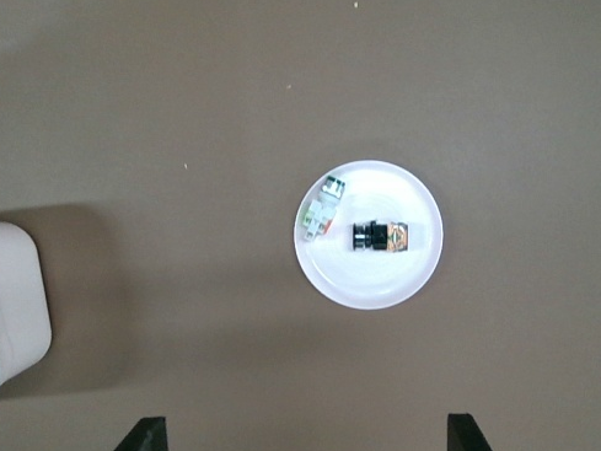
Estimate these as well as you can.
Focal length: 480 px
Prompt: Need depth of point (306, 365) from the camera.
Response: 619 mm

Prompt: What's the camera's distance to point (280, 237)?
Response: 618 mm

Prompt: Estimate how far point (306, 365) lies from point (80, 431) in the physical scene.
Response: 336 mm

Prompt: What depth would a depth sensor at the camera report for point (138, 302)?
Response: 651 mm

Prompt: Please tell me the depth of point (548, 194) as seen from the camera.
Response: 565 mm

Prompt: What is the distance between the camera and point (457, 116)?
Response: 579 mm

